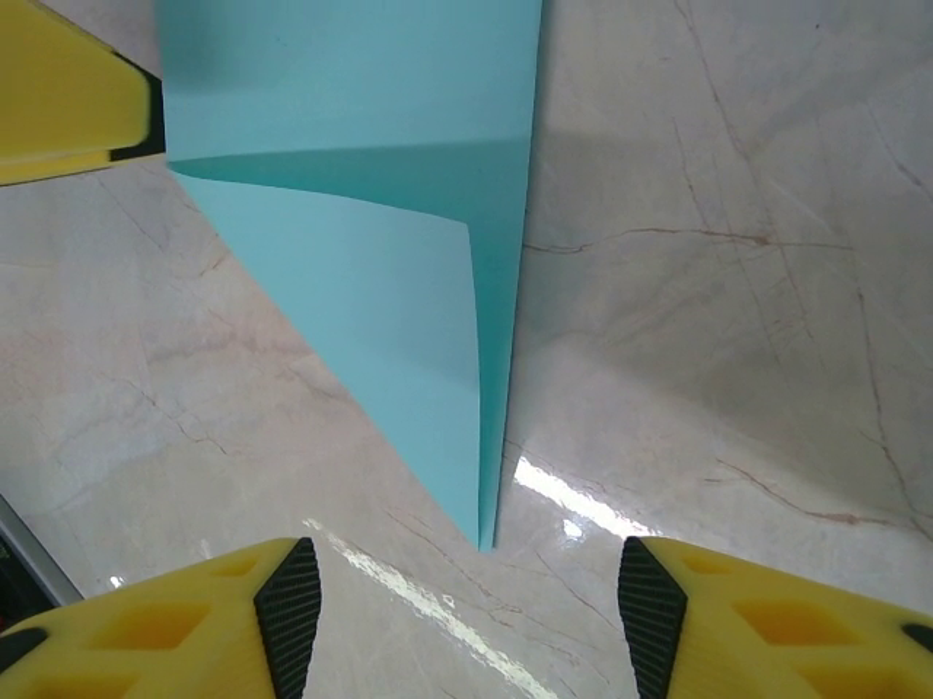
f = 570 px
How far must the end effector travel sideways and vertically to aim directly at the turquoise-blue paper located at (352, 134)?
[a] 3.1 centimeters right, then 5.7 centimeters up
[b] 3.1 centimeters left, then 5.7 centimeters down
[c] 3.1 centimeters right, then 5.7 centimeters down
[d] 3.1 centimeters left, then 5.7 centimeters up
d
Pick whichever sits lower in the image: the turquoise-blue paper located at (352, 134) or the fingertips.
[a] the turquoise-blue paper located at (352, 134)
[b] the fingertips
b
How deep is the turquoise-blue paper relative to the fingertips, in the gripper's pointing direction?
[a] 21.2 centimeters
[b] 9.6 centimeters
b
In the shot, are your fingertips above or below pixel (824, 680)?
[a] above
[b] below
a
